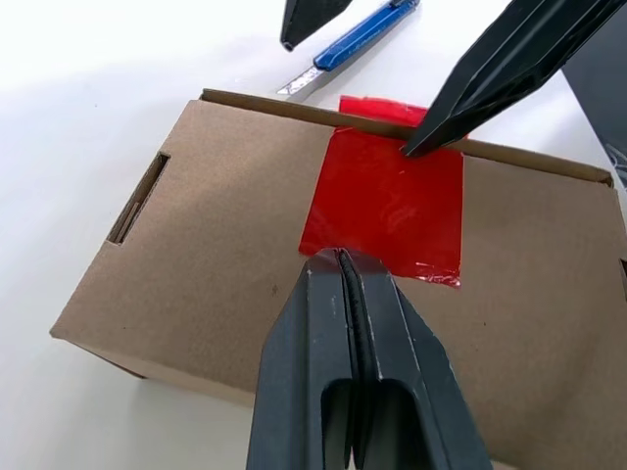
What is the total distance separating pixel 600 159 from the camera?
0.21m

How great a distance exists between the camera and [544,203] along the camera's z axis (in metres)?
0.12

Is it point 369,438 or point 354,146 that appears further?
point 354,146

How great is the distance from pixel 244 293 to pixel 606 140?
0.23m

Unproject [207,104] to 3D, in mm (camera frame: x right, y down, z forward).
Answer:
(-36, -45, 131)

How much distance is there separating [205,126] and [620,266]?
5.07 inches

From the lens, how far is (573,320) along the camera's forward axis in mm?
97

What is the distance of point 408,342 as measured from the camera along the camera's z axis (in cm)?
6.2

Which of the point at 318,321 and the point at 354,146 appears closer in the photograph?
the point at 318,321

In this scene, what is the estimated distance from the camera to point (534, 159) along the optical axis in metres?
0.12

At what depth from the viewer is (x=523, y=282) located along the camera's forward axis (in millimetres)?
103

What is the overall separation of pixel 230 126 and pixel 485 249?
0.09m

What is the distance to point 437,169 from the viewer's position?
0.12m

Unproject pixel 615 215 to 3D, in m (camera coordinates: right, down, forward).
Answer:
(0.090, -0.006, 0.113)

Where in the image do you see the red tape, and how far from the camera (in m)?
(391, 205), 0.115 m

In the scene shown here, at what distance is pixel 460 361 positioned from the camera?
0.305ft

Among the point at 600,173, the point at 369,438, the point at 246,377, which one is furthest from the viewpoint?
the point at 600,173

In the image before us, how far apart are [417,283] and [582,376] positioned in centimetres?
4.3
